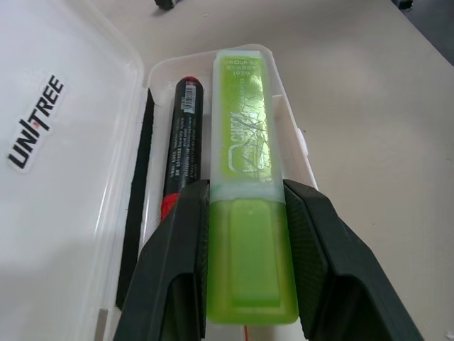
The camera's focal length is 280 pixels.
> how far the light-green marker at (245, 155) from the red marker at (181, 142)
2.3 inches.
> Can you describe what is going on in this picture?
A dark gripper is holding a bright green object with a translucent end above an open plastic case. A dark pen-like item with red ends lies in the case, and the case's lid is open on the left. Everything rests on a pale surface.
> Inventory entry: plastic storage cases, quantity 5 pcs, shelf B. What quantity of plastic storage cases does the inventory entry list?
The entry lists 5 pcs.
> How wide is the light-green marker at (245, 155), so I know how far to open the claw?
0.9 inches.
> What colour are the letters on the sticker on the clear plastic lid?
The letters on the sticker are black.
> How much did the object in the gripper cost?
Can't tell from the photo.
